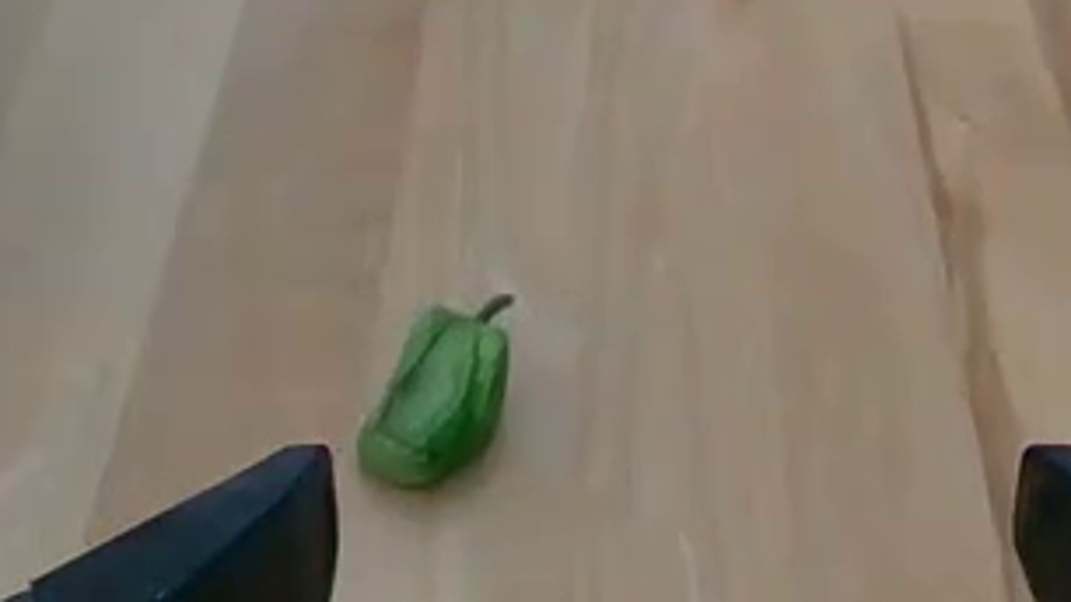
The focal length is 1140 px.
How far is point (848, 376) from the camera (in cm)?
26.4
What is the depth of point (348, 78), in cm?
29.3
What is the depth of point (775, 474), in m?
0.246
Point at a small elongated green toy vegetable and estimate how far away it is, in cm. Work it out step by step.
Position in the image: (432, 428)
Endpoints: (398, 364), (498, 414)
Apparent size = √((498 - 398)² + (414 - 364)²) = 112 px
Real size ≈ 2.2 cm
Distance = focal length × real size / apparent size = 1140 × 2.2 / 112 = 22.4 cm
